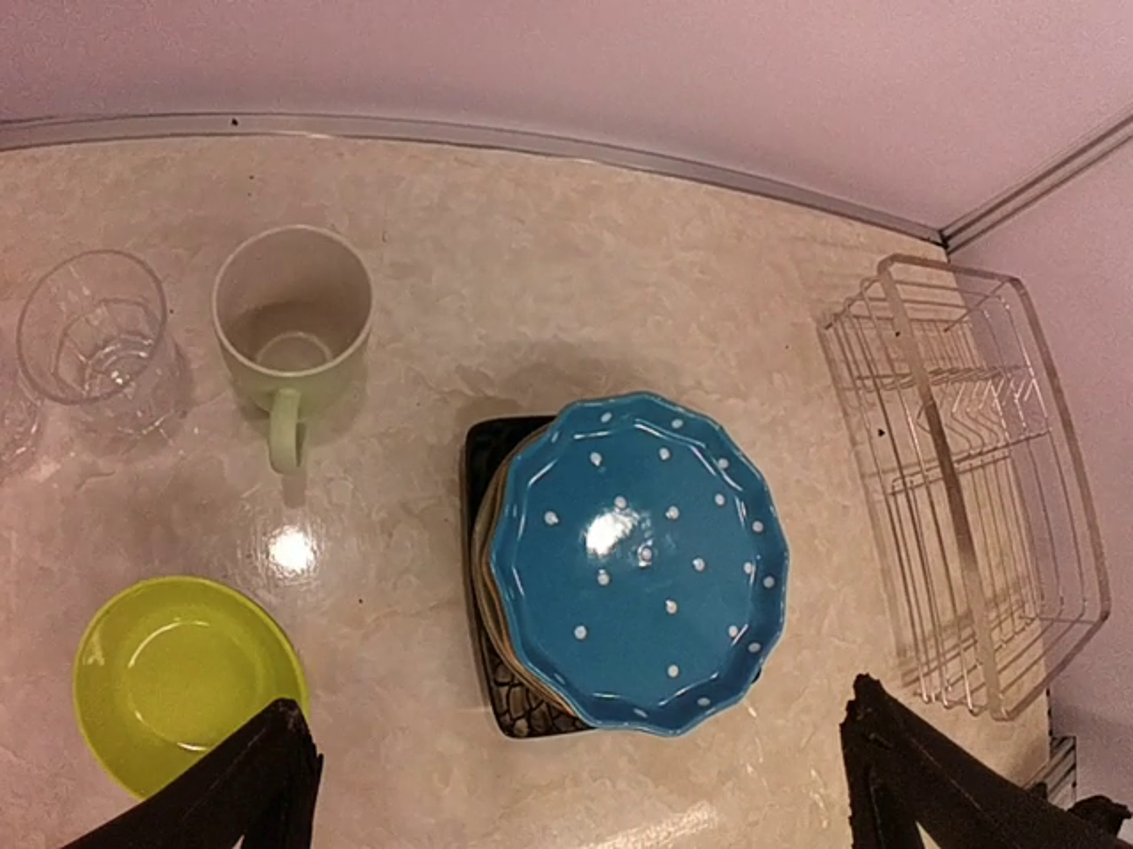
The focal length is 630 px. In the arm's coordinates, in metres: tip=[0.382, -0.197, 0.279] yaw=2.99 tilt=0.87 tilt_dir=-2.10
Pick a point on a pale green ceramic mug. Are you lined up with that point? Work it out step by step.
Pale green ceramic mug: at (292, 292)
Where the gripper would land if it went straight down: (383, 660)
Gap right in the picture: about -0.070 m
Gap up in the picture: about 0.197 m
Picture right, in the arm's axes = (cos(yaw), sin(yaw)) = (cos(2.99), sin(2.99)) = (-0.989, 0.151)
Picture up, in the arm's axes = (-sin(yaw), cos(yaw)) = (-0.151, -0.989)
Move = gap right * picture right + gap up * picture up = -0.070 * (-0.989, 0.151) + 0.197 * (-0.151, -0.989) = (0.039, -0.205) m
New position = tip + move = (0.382, -0.197) + (0.039, -0.205) = (0.421, -0.402) m
Length of the move = sqrt(0.039^2 + (-0.205)^2) = 0.209 m
Lined up (within 0.02 m)? 0.209 >= 0.02, so no
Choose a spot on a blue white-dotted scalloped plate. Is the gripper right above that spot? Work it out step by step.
Blue white-dotted scalloped plate: at (639, 547)
Where the gripper would land if it went straight down: (383, 660)
Gap right in the picture: about 0.138 m
Gap up in the picture: about 0.067 m
Picture right, in the arm's axes = (cos(yaw), sin(yaw)) = (cos(2.99), sin(2.99)) = (-0.989, 0.151)
Picture up, in the arm's axes = (-sin(yaw), cos(yaw)) = (-0.151, -0.989)
Move = gap right * picture right + gap up * picture up = 0.138 * (-0.989, 0.151) + 0.067 * (-0.151, -0.989) = (-0.147, -0.045) m
New position = tip + move = (0.382, -0.197) + (-0.147, -0.045) = (0.235, -0.242) m
Length of the move = sqrt((-0.147)^2 + (-0.045)^2) = 0.154 m
Lined up (within 0.02 m)? 0.154 >= 0.02, so no
